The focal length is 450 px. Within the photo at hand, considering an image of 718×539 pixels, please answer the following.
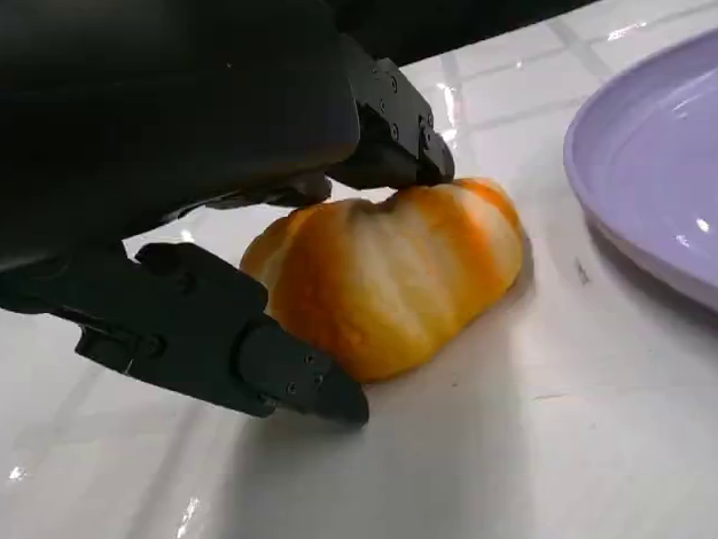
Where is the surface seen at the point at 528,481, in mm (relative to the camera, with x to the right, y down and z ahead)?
(43, 54, 113)

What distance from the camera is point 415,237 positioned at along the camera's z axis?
0.146m

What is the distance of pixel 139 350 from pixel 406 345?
8.0 centimetres

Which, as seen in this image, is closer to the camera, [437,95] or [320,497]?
[320,497]

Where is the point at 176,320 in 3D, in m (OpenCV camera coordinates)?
(-0.036, 0.010, 0.088)

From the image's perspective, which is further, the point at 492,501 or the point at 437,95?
the point at 437,95

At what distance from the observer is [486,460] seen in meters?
0.121

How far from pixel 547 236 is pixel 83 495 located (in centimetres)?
20.0

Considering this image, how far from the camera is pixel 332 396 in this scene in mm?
119

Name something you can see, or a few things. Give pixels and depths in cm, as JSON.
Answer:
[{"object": "roll", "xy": [390, 273], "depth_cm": 14.1}]

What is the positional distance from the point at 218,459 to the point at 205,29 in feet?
0.443

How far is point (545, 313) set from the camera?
0.497 feet

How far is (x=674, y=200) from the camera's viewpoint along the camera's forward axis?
0.538 feet

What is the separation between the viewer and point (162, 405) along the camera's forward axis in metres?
0.185

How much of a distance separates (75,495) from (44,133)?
0.531 ft

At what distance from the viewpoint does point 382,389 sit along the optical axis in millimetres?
152

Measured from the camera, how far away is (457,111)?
0.998 feet

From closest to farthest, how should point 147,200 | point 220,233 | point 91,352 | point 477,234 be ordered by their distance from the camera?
1. point 147,200
2. point 91,352
3. point 477,234
4. point 220,233
